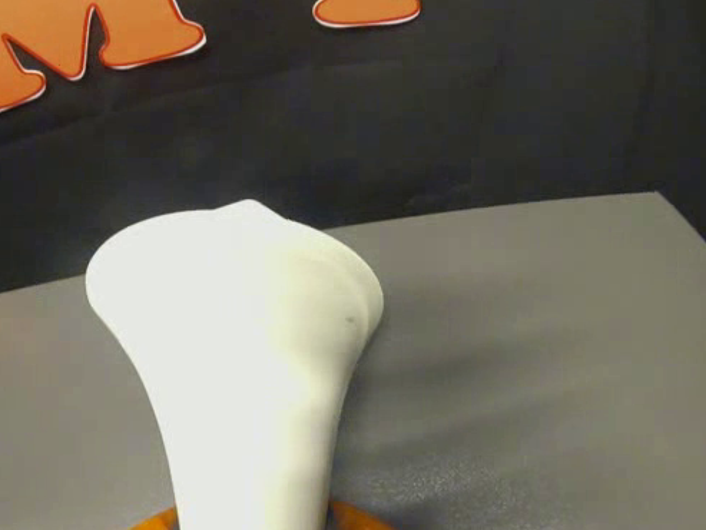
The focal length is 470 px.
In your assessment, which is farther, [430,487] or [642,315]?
[642,315]

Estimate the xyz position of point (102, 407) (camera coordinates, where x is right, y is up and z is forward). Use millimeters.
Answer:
(-118, -77, 191)

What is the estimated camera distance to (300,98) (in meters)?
0.728

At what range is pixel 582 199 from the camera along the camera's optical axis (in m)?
0.308

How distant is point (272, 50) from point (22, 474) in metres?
0.708

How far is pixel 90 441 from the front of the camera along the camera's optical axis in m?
0.176

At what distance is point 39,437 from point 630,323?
0.316 metres

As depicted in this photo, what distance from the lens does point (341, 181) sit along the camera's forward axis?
85.6cm

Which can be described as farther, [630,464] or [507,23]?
[507,23]

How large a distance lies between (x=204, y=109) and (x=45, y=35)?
300 millimetres

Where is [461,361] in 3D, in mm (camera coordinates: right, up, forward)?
(52, -49, 209)

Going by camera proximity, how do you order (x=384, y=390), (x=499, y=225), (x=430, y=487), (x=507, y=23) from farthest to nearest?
(x=507, y=23) > (x=499, y=225) > (x=384, y=390) > (x=430, y=487)

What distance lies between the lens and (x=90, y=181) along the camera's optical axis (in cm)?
72.5

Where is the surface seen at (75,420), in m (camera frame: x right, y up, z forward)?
(-0.132, -0.084, 0.185)

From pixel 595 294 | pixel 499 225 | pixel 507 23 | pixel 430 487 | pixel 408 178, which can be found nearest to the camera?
pixel 430 487

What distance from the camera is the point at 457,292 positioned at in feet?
0.792

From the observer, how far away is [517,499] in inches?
6.21

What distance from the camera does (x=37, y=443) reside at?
0.173 metres

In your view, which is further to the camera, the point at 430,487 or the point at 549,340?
the point at 549,340

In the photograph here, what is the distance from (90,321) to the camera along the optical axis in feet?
0.765

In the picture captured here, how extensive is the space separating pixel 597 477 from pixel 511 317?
0.100 m

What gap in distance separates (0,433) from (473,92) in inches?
33.79

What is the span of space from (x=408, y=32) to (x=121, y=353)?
2.347 ft
